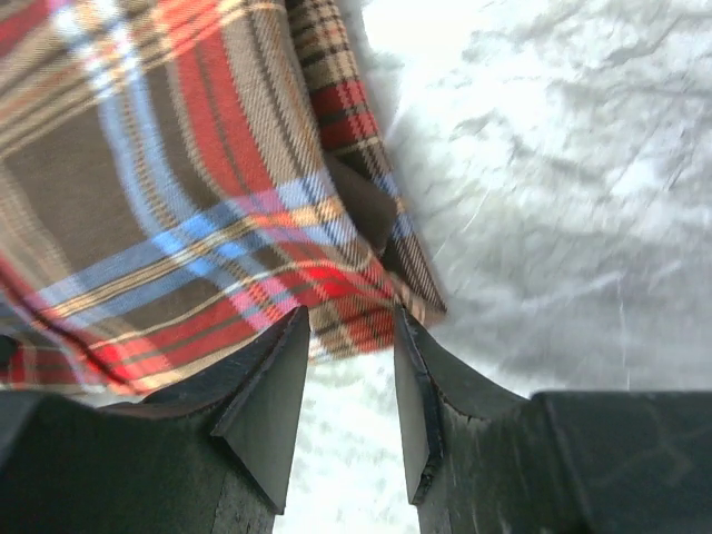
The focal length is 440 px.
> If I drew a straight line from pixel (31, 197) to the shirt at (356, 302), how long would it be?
The distance is about 11.6 cm.
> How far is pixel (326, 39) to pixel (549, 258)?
Estimated: 9.6 cm.
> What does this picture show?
A dark two-fingered gripper is positioned at the edge of a folded plaid cloth lying on a mottled grey and white surface.
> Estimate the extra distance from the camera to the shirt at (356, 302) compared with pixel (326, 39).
Roughly 2.1 cm.
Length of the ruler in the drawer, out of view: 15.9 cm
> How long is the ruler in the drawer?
15.9 cm
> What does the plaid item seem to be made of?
Woven fabric
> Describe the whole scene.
A plaid cloth in red, brown, blue and tan lies folded on the left side of a shiny, marbled grey and white surface. Two dark gripper fingers reach in from the bottom of the view, close to the cloth's lower edge. The right side of the surface is bare.
